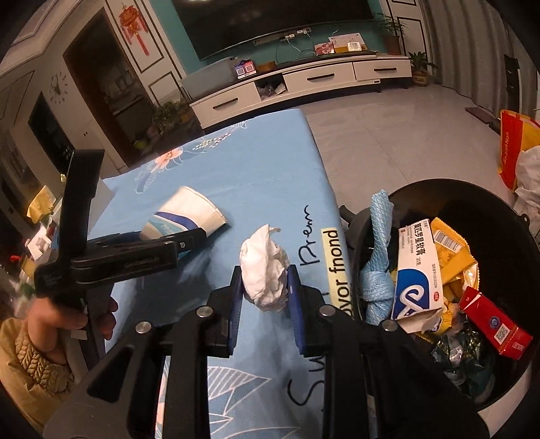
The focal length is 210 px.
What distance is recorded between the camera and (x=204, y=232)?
7.91 inches

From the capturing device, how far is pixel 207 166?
357 mm

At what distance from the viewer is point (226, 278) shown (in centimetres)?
18.6

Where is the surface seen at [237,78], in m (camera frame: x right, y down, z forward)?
(-0.260, -1.218, 1.482)

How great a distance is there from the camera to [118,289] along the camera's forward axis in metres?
0.23

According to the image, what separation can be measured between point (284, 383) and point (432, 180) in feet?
0.75

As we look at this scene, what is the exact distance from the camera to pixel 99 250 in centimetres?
11.0

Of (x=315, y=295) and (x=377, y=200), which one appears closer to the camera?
(x=315, y=295)

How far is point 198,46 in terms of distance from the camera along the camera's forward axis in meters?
1.32

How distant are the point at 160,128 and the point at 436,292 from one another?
7.403 feet

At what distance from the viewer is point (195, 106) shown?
1.56m

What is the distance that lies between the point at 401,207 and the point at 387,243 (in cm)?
5.0

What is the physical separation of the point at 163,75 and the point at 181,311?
7.490 ft

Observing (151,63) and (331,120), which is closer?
(331,120)

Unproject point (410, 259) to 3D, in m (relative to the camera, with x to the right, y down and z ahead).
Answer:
(0.130, 0.036, 0.154)

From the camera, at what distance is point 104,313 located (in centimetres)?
12.5

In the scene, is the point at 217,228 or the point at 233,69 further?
the point at 233,69

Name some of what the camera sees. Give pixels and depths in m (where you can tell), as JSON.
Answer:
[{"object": "crumpled white tissue", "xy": [265, 266], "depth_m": 0.102}, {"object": "toothpaste box", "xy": [418, 270], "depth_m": 0.135}, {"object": "red carton", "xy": [493, 320]}]
